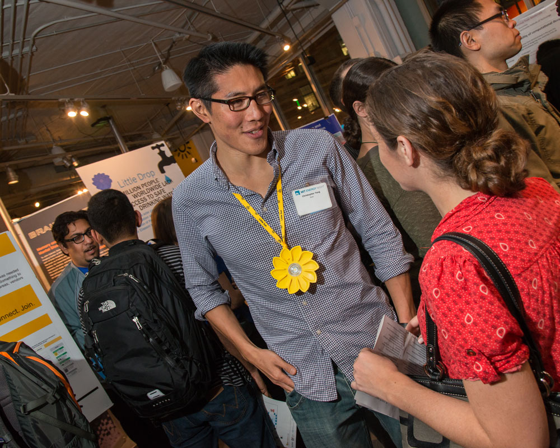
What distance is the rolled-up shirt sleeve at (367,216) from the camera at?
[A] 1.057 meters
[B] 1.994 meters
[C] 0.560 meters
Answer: [A]
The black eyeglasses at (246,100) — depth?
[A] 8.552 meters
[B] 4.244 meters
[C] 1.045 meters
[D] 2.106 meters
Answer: [C]
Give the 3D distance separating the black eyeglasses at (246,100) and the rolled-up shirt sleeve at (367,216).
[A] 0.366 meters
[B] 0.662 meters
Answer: [A]
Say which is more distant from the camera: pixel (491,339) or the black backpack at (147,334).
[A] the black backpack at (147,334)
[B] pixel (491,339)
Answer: [A]
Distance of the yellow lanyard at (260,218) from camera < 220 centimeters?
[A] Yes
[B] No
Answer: [A]
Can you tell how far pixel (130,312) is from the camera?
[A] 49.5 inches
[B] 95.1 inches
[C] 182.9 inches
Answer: [A]
